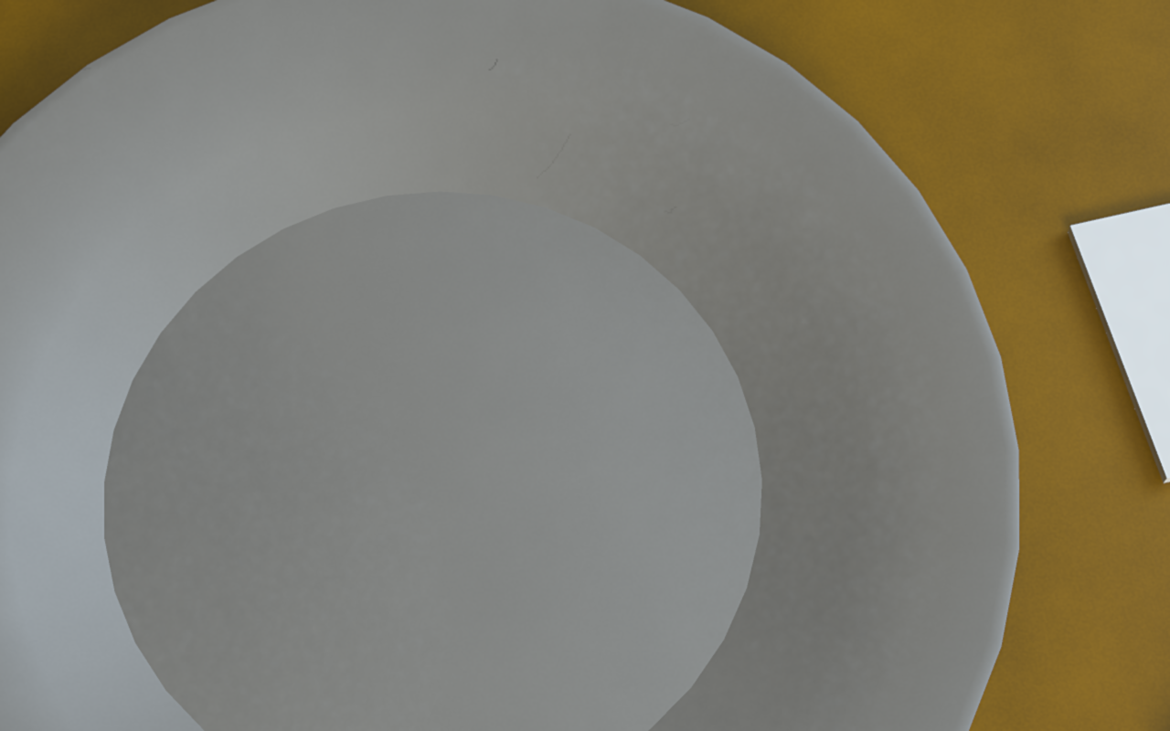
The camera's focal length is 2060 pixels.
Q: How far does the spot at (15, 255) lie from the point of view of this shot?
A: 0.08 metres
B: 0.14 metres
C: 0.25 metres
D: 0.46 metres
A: D
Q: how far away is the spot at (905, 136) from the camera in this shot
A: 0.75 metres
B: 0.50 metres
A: B
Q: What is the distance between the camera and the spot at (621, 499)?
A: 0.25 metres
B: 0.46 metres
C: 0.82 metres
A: B
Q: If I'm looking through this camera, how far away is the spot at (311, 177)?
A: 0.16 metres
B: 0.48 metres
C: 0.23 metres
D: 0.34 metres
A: B
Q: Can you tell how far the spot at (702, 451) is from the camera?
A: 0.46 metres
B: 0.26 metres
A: A
